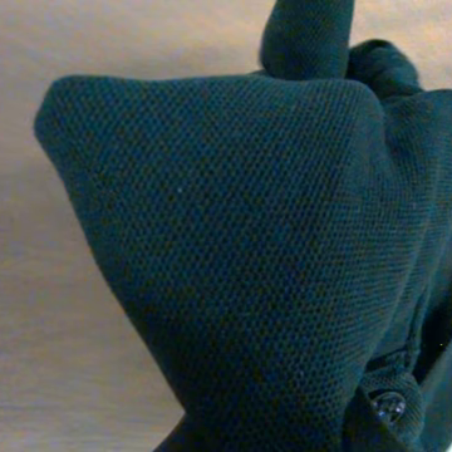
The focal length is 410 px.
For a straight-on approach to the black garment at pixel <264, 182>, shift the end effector 0.1 inches left and 1.9 inches up.
